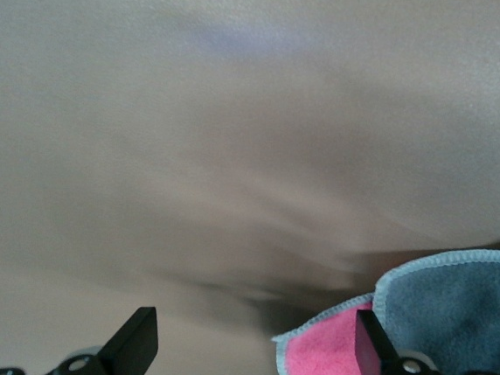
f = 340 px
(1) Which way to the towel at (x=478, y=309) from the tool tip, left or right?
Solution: Right.
